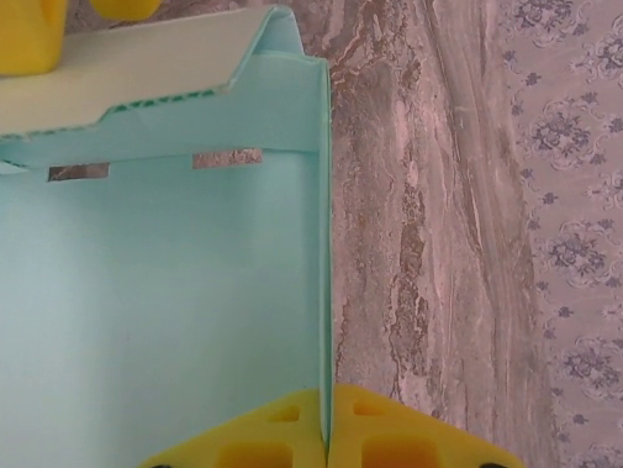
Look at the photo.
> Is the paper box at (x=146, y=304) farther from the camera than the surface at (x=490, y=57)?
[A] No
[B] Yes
A
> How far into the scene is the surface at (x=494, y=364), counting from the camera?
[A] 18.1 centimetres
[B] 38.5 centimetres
B
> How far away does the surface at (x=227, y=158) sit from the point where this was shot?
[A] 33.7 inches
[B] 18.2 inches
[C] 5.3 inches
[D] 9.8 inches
C
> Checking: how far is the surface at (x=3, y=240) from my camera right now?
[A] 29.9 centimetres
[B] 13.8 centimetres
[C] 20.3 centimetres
B
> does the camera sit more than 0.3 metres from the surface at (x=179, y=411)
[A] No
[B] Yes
A
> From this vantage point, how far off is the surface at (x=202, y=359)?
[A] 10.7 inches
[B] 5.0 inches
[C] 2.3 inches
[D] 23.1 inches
B
